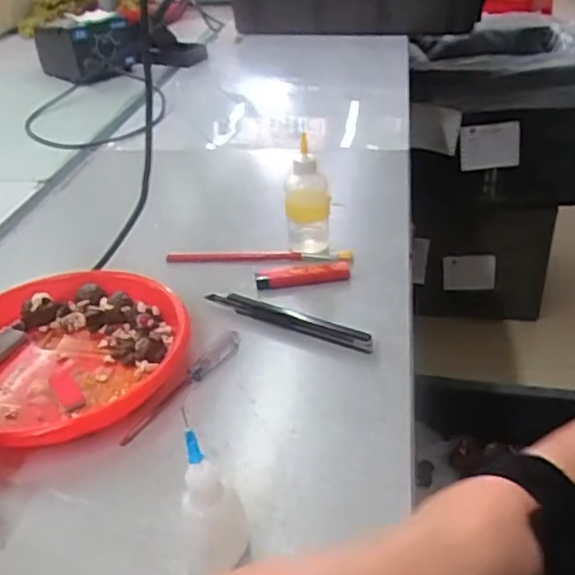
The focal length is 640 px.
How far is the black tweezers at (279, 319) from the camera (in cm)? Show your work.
Edges: (207, 294), (373, 345)
Actual size across the view ≈ 13.4 cm
Size in the image = √((373 − 207)² + (345 − 294)²) = 174 px
Depth = focal length × actual size ÷ size in the image = 640 × 13.4 ÷ 174 = 49.3 cm
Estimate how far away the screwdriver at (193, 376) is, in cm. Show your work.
Edges: (119, 441), (239, 339)
Actual size across the view ≈ 10.8 cm
Size in the image = √((239 − 119)² + (441 − 339)²) = 157 px
Depth = focal length × actual size ÷ size in the image = 640 × 10.8 ÷ 157 = 44.0 cm
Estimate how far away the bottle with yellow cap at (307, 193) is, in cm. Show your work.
Edges: (306, 132), (306, 252)
Actual size across the view ≈ 10.6 cm
Size in the image = 252 − 132 = 120 px
Depth = focal length × actual size ÷ size in the image = 640 × 10.6 ÷ 120 = 56.5 cm
